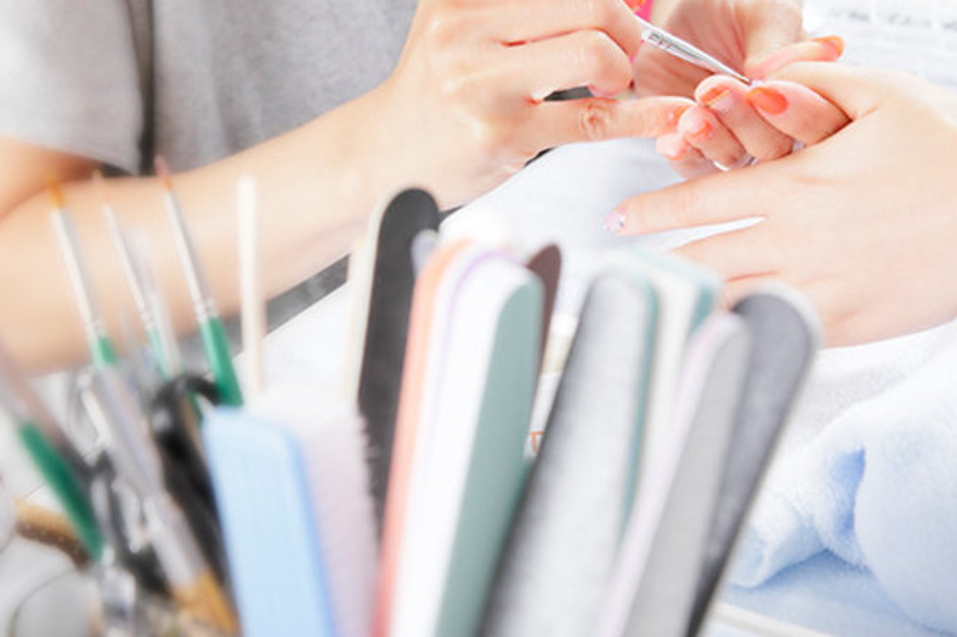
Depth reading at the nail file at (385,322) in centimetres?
49.3
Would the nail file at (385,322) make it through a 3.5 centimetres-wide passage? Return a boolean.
True
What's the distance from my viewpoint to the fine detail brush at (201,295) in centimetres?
47.1
